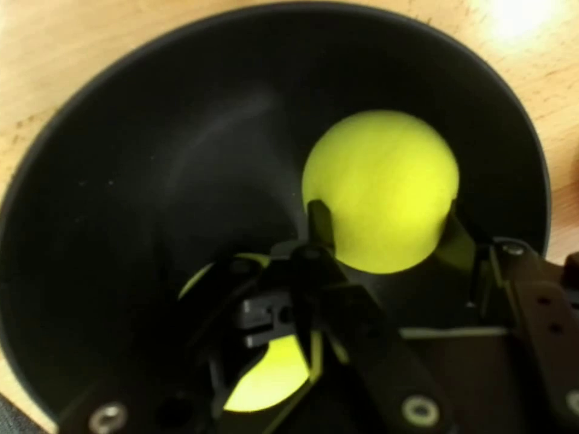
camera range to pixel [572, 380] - 0.069 m.
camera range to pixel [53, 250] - 0.147 m.
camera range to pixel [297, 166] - 0.172 m.
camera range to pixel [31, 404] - 0.201 m.
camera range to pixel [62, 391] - 0.145 m.
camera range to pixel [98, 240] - 0.161 m.
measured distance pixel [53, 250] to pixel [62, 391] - 0.045 m.
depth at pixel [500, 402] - 0.074 m.
